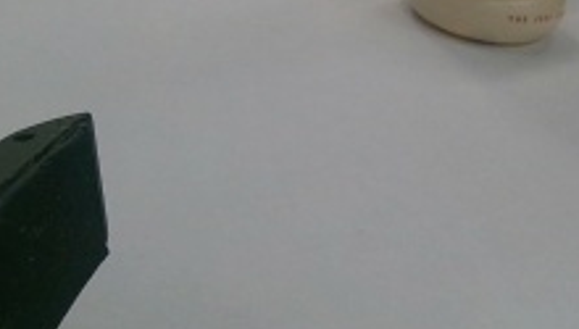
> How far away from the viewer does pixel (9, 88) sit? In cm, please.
25.8 centimetres
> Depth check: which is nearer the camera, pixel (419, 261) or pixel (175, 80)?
pixel (419, 261)
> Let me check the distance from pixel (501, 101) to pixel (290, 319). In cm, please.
17.3 centimetres
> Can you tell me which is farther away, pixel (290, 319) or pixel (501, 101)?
pixel (501, 101)
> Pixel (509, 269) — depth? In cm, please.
19.4 centimetres
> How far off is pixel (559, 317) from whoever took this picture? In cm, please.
18.0 centimetres
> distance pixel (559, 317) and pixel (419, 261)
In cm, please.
4.7 centimetres
